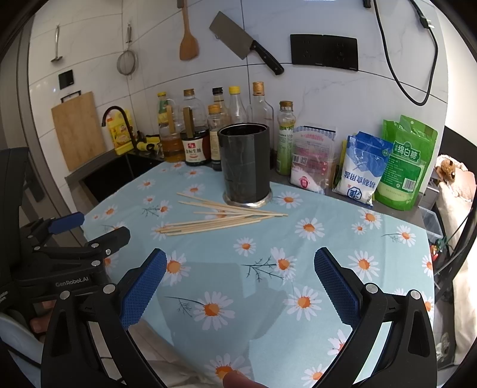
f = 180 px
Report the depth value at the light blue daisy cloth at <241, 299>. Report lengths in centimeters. 23.9 centimeters
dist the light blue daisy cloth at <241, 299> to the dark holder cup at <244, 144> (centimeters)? 26.1 centimeters
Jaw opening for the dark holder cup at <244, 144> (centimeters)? 9.8 centimeters
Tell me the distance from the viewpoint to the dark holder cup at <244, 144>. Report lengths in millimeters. 327 millimeters
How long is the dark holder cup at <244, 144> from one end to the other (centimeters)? 18.5 centimeters
